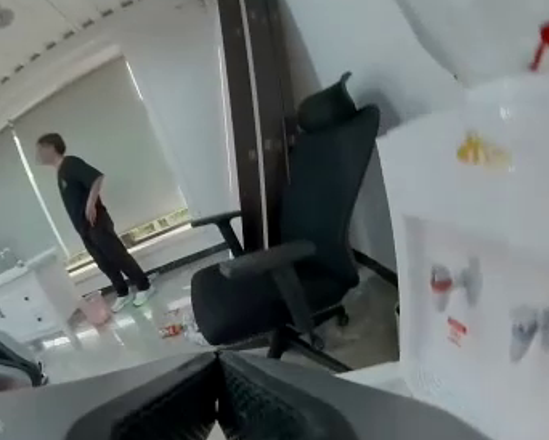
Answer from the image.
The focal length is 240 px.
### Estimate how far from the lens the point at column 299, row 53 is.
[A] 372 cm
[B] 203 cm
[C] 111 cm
C

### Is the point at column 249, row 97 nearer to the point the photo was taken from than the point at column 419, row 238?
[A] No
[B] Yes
A

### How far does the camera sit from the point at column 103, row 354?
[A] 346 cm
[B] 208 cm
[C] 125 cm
C

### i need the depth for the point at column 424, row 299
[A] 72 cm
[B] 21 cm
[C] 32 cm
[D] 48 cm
C

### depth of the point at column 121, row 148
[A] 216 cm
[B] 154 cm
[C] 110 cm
A

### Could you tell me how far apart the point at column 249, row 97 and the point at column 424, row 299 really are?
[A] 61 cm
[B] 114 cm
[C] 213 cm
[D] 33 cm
B

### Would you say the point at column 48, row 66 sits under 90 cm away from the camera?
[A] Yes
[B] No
B

